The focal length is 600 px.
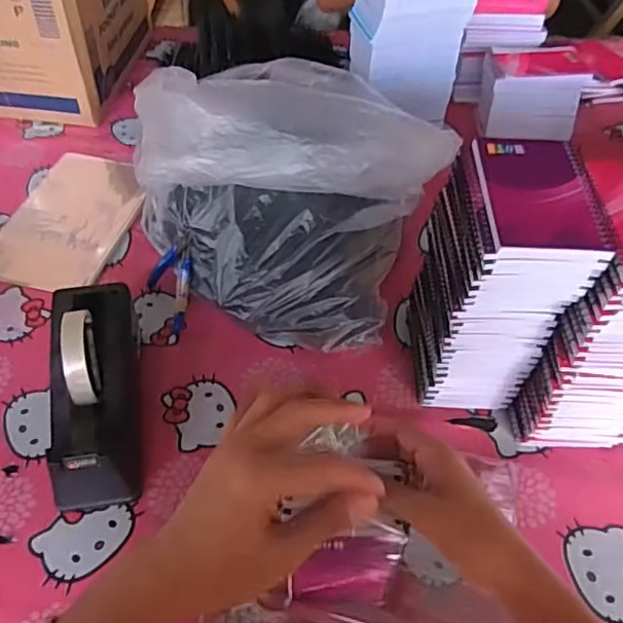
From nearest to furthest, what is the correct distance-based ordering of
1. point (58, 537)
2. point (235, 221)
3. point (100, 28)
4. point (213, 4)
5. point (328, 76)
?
point (58, 537)
point (235, 221)
point (328, 76)
point (100, 28)
point (213, 4)

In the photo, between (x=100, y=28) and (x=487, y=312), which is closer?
(x=487, y=312)

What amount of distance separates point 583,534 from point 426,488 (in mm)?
241

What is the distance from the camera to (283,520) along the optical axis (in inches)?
13.32

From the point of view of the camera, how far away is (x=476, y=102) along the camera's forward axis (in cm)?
103.1

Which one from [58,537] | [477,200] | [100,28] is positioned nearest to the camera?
[477,200]

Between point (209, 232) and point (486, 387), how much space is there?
33.8 centimetres

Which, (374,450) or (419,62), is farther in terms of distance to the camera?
(419,62)

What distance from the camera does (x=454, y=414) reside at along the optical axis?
650 millimetres

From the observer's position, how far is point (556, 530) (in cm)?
58.2

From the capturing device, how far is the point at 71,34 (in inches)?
33.31

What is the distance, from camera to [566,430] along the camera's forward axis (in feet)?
1.975

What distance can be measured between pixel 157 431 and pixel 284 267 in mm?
217

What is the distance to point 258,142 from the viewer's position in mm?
585

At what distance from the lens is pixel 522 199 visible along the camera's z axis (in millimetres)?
467

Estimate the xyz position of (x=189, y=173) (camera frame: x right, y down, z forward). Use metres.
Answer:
(-0.129, -0.147, 0.622)

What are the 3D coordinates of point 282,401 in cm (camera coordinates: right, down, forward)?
(-1.9, 5.6, 37.4)

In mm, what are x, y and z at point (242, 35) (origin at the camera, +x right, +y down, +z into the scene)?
(-121, -483, 1019)

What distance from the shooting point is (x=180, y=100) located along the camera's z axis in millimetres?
598

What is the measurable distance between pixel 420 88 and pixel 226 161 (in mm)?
409

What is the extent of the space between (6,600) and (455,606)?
0.397 metres

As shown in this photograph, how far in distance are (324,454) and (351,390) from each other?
0.317m

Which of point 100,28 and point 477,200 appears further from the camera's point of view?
point 100,28
